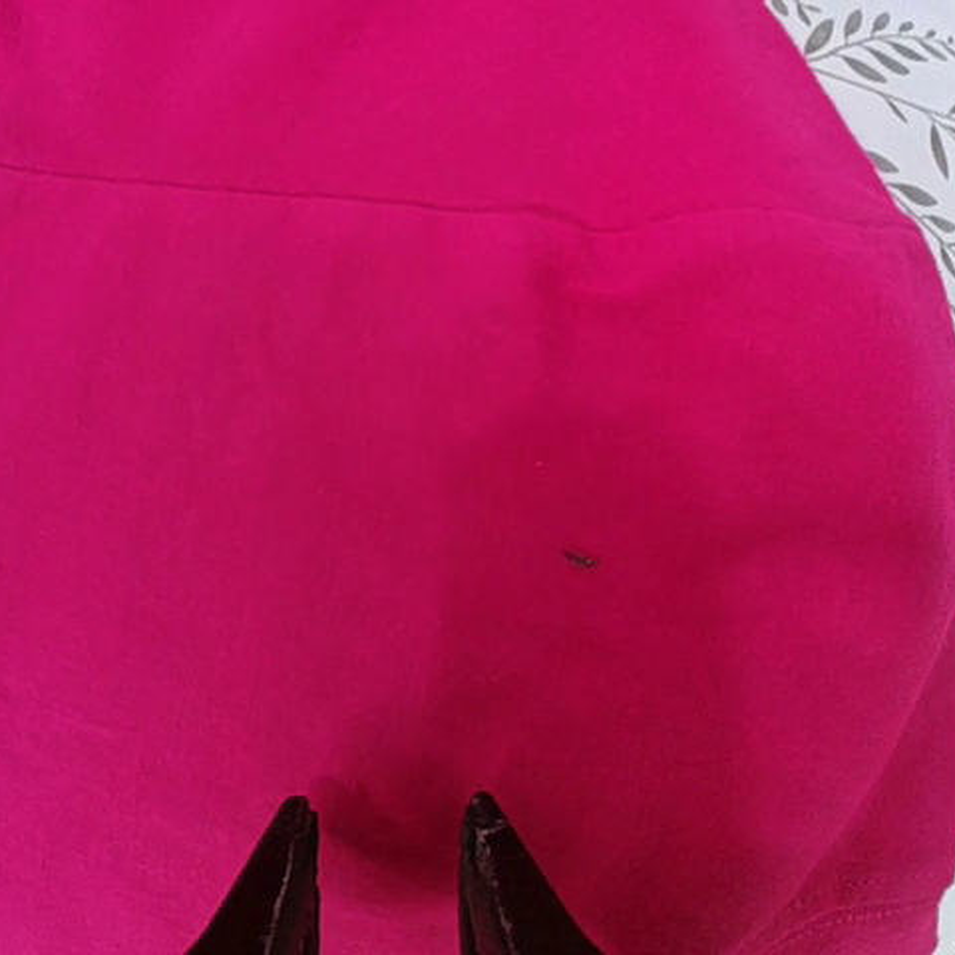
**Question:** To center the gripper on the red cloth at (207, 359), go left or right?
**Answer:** left

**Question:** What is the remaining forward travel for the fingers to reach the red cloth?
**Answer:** About 0.038 m along the axis.

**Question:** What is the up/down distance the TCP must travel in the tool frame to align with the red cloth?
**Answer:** You need 0.060 m up.

